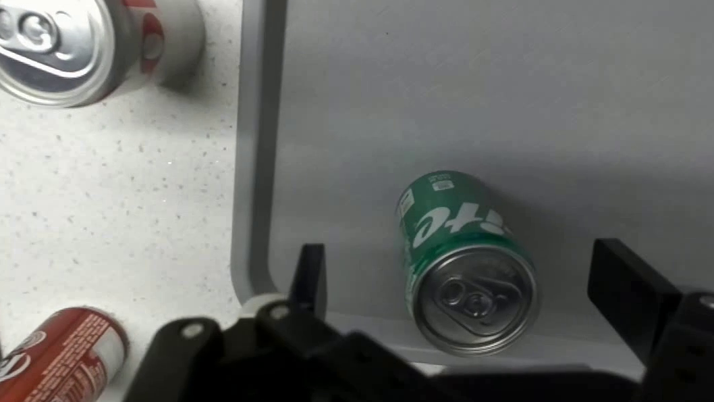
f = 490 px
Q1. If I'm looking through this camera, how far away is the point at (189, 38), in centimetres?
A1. 25 centimetres.

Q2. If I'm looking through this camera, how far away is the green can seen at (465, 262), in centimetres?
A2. 20 centimetres.

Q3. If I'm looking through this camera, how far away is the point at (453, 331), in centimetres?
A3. 21 centimetres.

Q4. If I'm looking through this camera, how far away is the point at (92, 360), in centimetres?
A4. 30 centimetres.

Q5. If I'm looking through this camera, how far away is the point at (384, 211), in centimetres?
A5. 30 centimetres.

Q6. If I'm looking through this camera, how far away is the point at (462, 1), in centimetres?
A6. 26 centimetres.

